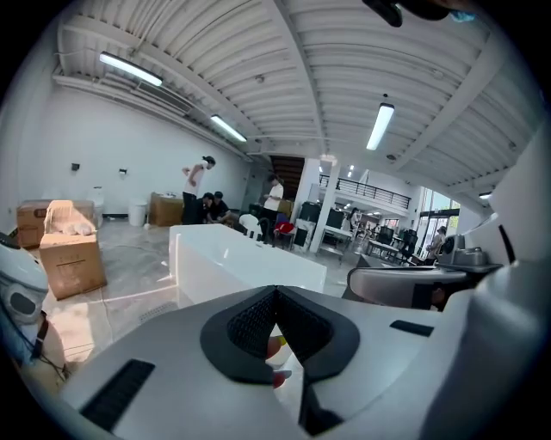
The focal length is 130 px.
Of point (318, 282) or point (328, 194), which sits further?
point (328, 194)

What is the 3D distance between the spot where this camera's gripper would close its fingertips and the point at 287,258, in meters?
1.156

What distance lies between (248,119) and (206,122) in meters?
1.361

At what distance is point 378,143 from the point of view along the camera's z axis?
1.694 metres

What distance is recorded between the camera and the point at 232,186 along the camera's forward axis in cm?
497.4

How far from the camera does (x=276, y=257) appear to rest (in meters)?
1.208

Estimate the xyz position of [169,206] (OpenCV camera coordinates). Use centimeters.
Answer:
(-232.1, -32.4, 240.6)

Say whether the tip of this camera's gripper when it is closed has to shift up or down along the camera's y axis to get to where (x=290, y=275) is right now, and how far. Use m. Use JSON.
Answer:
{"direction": "down", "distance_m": 0.350}

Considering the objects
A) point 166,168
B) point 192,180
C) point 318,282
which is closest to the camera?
point 318,282

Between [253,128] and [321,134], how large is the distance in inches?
67.10

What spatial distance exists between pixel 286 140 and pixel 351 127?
195.2cm

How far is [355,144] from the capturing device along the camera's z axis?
98.78 inches

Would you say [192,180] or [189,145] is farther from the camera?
[189,145]

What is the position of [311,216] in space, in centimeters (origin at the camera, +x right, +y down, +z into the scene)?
(104.0, -14.6, 359.9)

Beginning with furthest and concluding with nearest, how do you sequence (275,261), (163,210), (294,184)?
1. (294,184)
2. (163,210)
3. (275,261)

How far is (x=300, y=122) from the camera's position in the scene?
2357mm

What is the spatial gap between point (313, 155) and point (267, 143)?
1.442 meters

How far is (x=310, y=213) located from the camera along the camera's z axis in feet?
11.854

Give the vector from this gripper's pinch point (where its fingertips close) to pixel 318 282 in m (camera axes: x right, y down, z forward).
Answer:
(0.321, 0.400, 0.774)

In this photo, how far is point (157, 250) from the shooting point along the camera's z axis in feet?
4.939

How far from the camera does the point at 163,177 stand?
2671mm

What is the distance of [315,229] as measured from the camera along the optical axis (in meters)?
3.343

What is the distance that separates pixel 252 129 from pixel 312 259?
11.501ft

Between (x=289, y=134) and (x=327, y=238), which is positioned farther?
(x=327, y=238)

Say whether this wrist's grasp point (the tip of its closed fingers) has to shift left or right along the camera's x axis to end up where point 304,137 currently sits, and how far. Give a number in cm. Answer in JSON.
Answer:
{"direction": "right", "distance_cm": 66.3}

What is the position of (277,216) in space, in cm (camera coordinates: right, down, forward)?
(7.7, -10.5, 314.7)

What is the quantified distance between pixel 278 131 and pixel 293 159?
4.510ft
